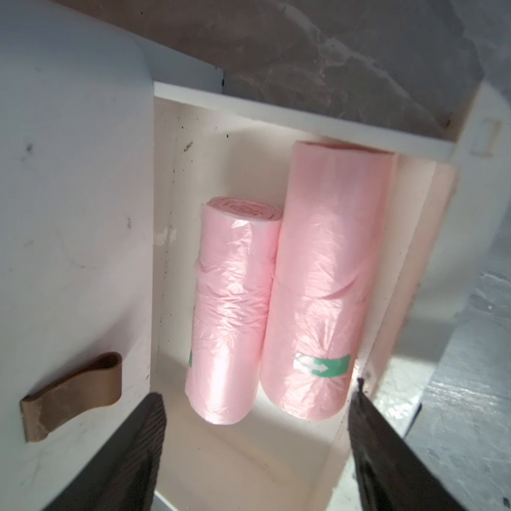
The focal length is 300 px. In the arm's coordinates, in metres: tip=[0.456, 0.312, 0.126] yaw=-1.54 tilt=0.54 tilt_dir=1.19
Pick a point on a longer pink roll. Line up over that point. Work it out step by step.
Longer pink roll: pixel (325, 264)
Where the gripper would land: (311, 327)
Offset right in the image ≈ 0.005 m
Offset up in the image ≈ 0.030 m
Image right, in the arm's axes = (cos(yaw), sin(yaw)) = (cos(-1.54), sin(-1.54)) = (0.031, -1.000)
Image up, in the arm's axes = (-sin(yaw), cos(yaw)) = (1.000, 0.031)
Move = offset right · image right + offset up · image up = 0.005 · (0.031, -1.000) + 0.030 · (1.000, 0.031) = (0.030, -0.004) m
Goal = tip + move = (0.456, 0.312) + (0.030, -0.004) = (0.486, 0.308) m
Length of the move = √(0.030² + (-0.004)²) = 0.030 m
Lined up before the move (within 0.02 m)? 0.030 ≥ 0.02, so no
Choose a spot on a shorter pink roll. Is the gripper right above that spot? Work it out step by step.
Shorter pink roll: pixel (232, 302)
Where the gripper would land: (311, 327)
Offset right in the image ≈ -0.044 m
Offset up in the image ≈ 0.001 m
Image right, in the arm's axes = (cos(yaw), sin(yaw)) = (cos(-1.54), sin(-1.54)) = (0.031, -1.000)
Image up, in the arm's axes = (-sin(yaw), cos(yaw)) = (1.000, 0.031)
Move = offset right · image right + offset up · image up = -0.044 · (0.031, -1.000) + 0.001 · (1.000, 0.031) = (0.000, 0.044) m
Goal = tip + move = (0.456, 0.312) + (0.000, 0.044) = (0.456, 0.356) m
Length of the move = √(0.000² + 0.044²) = 0.044 m
Lined up (within 0.02 m)? 0.044 ≥ 0.02, so no
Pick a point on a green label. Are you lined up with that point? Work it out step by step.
Green label: pixel (321, 366)
Where the gripper would land: (311, 327)
Offset right in the image ≈ 0.005 m
Offset up in the image ≈ -0.020 m
Image right, in the arm's axes = (cos(yaw), sin(yaw)) = (cos(-1.54), sin(-1.54)) = (0.031, -1.000)
Image up, in the arm's axes = (-sin(yaw), cos(yaw)) = (1.000, 0.031)
Move = offset right · image right + offset up · image up = 0.005 · (0.031, -1.000) + (-0.020) · (1.000, 0.031) = (-0.020, -0.006) m
Goal = tip + move = (0.456, 0.312) + (-0.020, -0.006) = (0.436, 0.306) m
Length of the move = √((-0.020)² + (-0.006)²) = 0.021 m
Lined up (within 0.02 m)? 0.021 ≥ 0.02, so no
